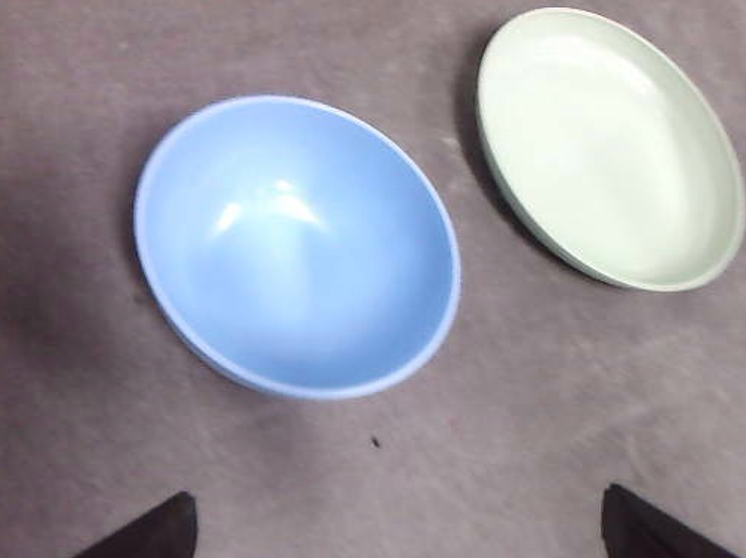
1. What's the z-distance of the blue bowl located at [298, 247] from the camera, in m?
0.330 m
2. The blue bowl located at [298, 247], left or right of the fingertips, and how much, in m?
0.051 m left
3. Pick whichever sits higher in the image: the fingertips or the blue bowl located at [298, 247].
the blue bowl located at [298, 247]
